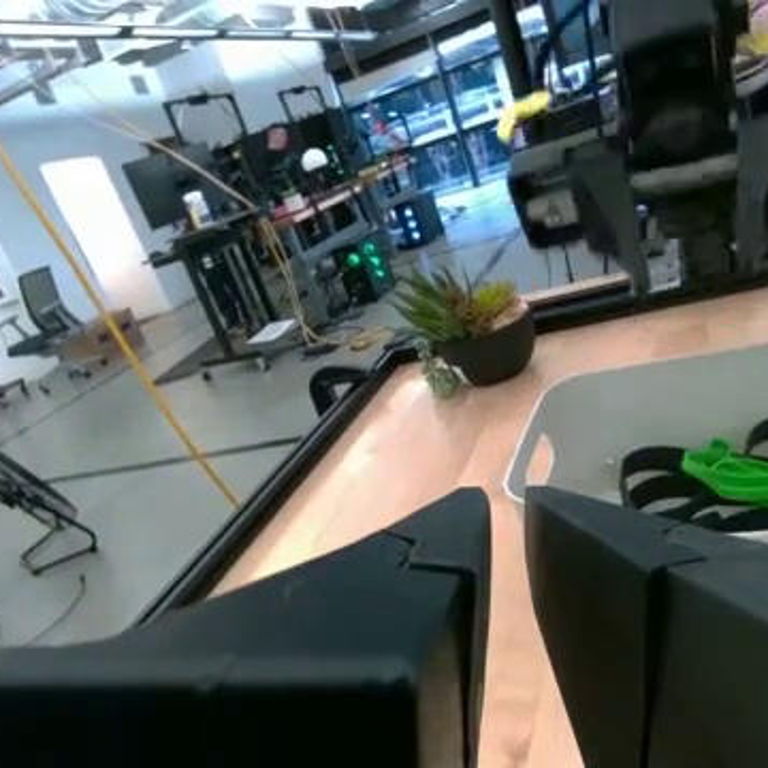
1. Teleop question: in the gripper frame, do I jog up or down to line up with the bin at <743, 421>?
Down.
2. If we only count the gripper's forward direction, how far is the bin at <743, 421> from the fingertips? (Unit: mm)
Roughly 260 mm.
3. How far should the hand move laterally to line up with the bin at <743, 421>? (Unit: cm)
16.1 cm right.
